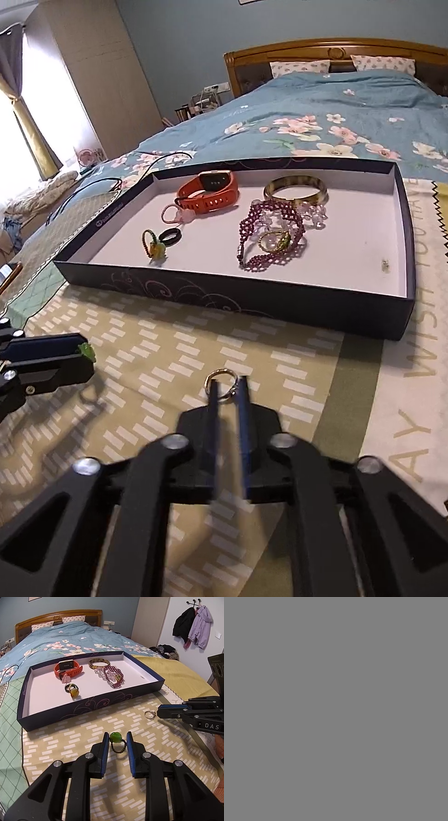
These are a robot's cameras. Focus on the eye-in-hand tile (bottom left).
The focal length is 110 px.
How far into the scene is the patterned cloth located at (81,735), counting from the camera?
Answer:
It's roughly 143mm from the lens.
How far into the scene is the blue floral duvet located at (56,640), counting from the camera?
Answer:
It's roughly 656mm from the lens.
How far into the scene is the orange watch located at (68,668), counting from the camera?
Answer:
It's roughly 253mm from the lens.
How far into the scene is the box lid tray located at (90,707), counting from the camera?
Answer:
It's roughly 165mm from the lens.
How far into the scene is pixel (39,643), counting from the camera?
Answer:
It's roughly 602mm from the lens.
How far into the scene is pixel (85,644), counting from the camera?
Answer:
It's roughly 724mm from the lens.
